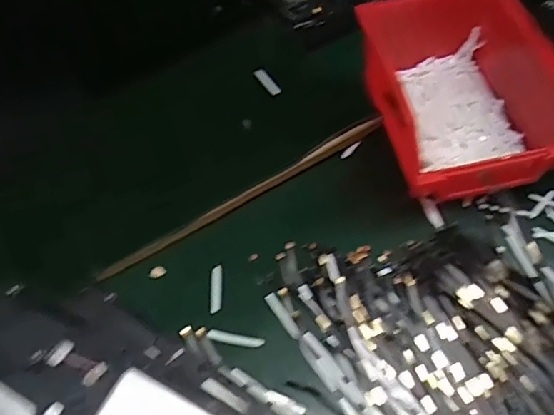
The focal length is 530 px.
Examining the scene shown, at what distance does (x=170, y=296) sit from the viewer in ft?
1.038

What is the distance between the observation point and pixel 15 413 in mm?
174

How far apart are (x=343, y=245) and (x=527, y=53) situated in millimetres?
175

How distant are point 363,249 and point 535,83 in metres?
0.156

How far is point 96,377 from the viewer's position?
0.596 feet

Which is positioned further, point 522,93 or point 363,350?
point 522,93

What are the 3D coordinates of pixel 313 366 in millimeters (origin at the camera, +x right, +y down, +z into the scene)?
(21, 90, 299)

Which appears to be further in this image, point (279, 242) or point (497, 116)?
point (497, 116)

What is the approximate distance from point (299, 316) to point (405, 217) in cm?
10.8

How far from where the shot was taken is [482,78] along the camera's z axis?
1.385 feet

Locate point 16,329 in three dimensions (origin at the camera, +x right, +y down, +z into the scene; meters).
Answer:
(-0.096, 0.045, 0.189)

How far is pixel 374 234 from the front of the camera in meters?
0.357

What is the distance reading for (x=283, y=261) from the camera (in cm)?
33.7

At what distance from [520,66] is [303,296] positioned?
0.213 meters

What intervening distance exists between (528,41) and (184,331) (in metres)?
0.288

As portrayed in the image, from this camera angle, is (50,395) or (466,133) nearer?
(50,395)

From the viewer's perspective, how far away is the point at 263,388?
0.289 metres

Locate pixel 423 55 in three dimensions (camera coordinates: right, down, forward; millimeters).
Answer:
(117, -122, 428)

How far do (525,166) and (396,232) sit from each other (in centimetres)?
8.8

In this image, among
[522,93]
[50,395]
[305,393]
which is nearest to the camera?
[50,395]

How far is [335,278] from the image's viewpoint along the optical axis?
33.0 cm

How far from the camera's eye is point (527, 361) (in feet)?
0.998

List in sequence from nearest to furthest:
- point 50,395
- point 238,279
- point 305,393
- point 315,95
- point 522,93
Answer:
point 50,395 → point 305,393 → point 238,279 → point 522,93 → point 315,95
